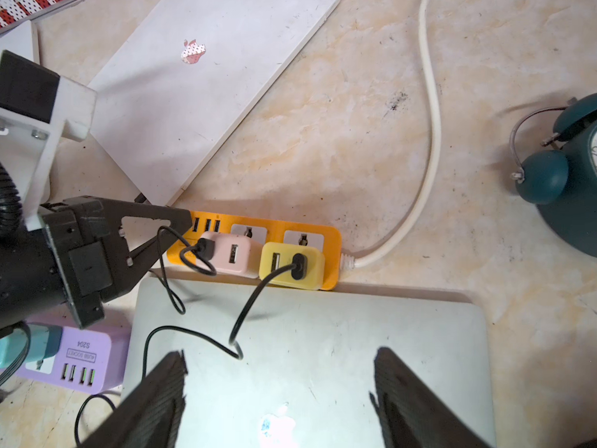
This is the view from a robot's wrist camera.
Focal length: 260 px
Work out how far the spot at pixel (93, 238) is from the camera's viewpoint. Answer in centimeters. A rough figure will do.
15 cm from the camera.
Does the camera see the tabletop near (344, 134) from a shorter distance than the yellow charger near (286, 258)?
no
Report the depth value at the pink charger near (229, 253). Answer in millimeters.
Roughly 181 mm from the viewpoint.
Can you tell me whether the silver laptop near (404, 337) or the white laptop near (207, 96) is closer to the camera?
Should be the silver laptop.
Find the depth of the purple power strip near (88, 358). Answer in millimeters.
Roughly 225 mm from the viewpoint.
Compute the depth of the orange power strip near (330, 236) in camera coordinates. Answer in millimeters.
218 mm, roughly.
